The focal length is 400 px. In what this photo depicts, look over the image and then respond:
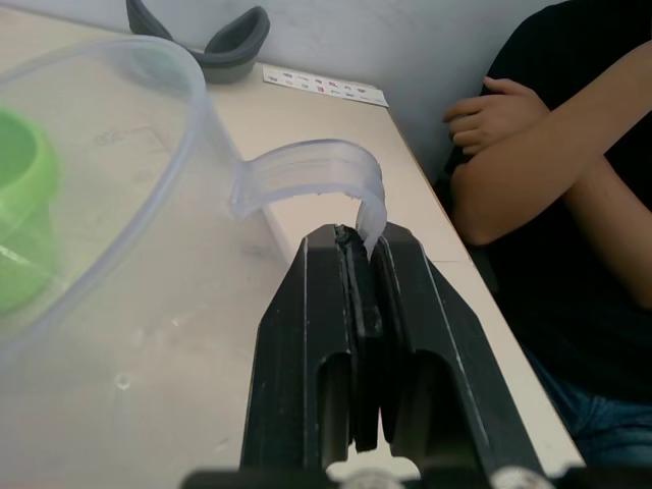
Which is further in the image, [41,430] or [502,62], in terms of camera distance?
[502,62]

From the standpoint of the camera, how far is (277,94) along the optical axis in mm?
559

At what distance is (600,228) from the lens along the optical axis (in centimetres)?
48.3

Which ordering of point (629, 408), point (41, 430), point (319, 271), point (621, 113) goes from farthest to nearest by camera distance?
1. point (629, 408)
2. point (621, 113)
3. point (41, 430)
4. point (319, 271)

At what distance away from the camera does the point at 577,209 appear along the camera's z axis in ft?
1.61

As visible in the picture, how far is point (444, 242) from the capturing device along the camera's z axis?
0.46 metres

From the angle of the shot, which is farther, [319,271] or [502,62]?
[502,62]

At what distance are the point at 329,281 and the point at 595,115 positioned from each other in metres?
0.51

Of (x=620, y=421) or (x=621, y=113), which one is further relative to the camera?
(x=620, y=421)

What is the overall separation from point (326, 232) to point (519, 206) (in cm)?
49.3

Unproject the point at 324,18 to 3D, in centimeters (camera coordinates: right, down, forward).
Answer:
(-0.2, -33.6, 59.8)

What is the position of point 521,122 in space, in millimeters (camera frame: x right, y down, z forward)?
(259, -157, 524)

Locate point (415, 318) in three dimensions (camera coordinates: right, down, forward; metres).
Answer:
(0.014, 0.012, 0.062)

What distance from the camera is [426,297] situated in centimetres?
6.4

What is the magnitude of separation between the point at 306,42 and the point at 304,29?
19 millimetres

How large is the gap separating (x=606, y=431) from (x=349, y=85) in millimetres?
678

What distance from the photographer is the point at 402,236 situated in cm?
7.5

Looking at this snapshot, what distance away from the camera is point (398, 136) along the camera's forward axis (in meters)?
0.60

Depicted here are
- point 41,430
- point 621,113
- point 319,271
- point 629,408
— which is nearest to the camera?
point 319,271

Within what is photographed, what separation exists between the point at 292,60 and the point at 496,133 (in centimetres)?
32.6

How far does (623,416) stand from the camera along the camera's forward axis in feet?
1.98

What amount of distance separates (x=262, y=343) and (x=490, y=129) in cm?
55.3

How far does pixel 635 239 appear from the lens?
0.47 meters
